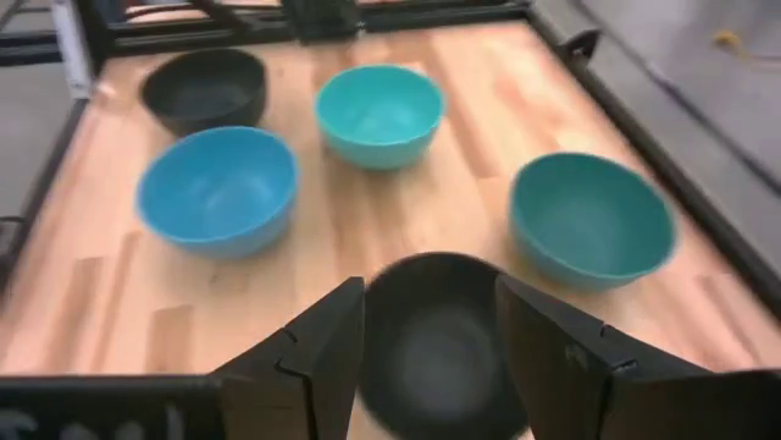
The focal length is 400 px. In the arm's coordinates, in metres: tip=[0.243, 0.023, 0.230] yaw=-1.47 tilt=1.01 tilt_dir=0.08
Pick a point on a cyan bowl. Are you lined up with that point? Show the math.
Cyan bowl: pixel (217, 187)
Going straight down, the gripper lands at: (395, 438)
Error right in the image ≈ -0.196 m
Error up in the image ≈ 0.246 m
Image right, in the arm's axes = (cos(yaw), sin(yaw)) = (cos(-1.47), sin(-1.47)) = (0.101, -0.995)
Image up, in the arm's axes = (-sin(yaw), cos(yaw)) = (0.995, 0.101)
Move = error right × image right + error up × image up = -0.196 × (0.101, -0.995) + 0.246 × (0.995, 0.101) = (0.225, 0.220) m
Goal = tip + move = (0.243, 0.023) + (0.225, 0.220) = (0.468, 0.243) m
Length of the move = √(0.225² + 0.220²) = 0.315 m
Lined up (within 0.02 m)? 0.315 ≥ 0.02, so no
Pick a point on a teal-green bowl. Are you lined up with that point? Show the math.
Teal-green bowl: pixel (592, 224)
Going straight down, the gripper lands at: (395, 438)
Error right in the image ≈ 0.209 m
Error up in the image ≈ 0.198 m
Image right, in the arm's axes = (cos(yaw), sin(yaw)) = (cos(-1.47), sin(-1.47)) = (0.101, -0.995)
Image up, in the arm's axes = (-sin(yaw), cos(yaw)) = (0.995, 0.101)
Move = error right × image right + error up × image up = 0.209 × (0.101, -0.995) + 0.198 × (0.995, 0.101) = (0.218, -0.188) m
Goal = tip + move = (0.243, 0.023) + (0.218, -0.188) = (0.461, -0.165) m
Length of the move = √(0.218² + (-0.188)²) = 0.288 m
Lined up (within 0.02 m)? 0.288 ≥ 0.02, so no
